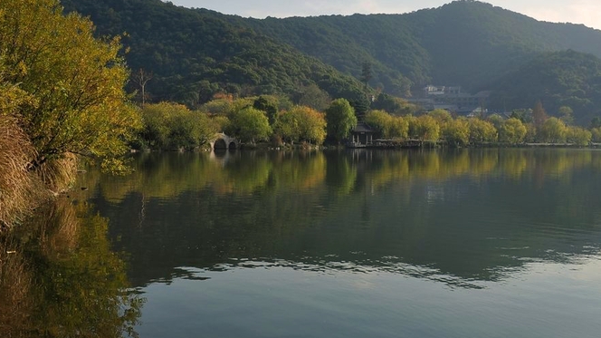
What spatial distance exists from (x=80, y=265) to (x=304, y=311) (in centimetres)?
884

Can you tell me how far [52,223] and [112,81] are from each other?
32.2 ft

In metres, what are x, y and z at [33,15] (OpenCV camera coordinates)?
(-13.90, -7.98, 29.32)

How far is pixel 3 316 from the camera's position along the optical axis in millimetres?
14365

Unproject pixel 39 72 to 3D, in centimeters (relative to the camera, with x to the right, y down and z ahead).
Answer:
(-1334, -496, 2882)

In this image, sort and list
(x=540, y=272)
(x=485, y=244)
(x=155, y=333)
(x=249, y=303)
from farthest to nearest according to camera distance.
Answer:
(x=485, y=244) > (x=540, y=272) > (x=249, y=303) > (x=155, y=333)

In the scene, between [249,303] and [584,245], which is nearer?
[249,303]

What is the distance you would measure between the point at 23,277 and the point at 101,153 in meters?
14.8

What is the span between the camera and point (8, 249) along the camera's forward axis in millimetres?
21477

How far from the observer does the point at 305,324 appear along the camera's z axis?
14.9m

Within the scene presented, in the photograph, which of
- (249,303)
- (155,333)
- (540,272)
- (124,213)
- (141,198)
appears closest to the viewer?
(155,333)

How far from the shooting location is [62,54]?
98.9ft

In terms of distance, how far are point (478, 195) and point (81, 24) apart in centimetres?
3156

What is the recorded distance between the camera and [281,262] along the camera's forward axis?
72.0ft

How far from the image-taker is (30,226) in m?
26.0

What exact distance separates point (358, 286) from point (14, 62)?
20.9 meters

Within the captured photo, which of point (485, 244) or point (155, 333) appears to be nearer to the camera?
point (155, 333)

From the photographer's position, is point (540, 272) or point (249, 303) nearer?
point (249, 303)

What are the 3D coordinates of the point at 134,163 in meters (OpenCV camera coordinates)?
(-21.18, -0.70, 71.42)

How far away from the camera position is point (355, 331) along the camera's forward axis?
47.7 feet

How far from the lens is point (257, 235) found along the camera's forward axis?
27168 mm

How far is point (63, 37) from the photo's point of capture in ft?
101

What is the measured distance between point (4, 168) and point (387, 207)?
24.5 m
